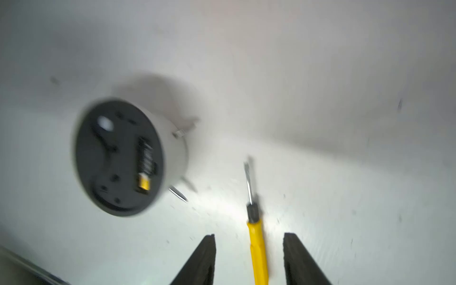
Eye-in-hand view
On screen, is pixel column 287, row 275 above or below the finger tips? In the photo, pixel column 287, row 275 is below the finger tips.
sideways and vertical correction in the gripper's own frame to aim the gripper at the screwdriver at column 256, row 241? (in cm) It's 1.5 cm right and 8.5 cm down in the gripper's frame.
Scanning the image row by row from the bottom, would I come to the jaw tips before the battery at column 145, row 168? Yes.
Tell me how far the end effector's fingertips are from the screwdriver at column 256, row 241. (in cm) Around 10.4 cm to the screwdriver at column 256, row 241.
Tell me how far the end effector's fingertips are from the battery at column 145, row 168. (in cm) Around 12.8 cm to the battery at column 145, row 168.
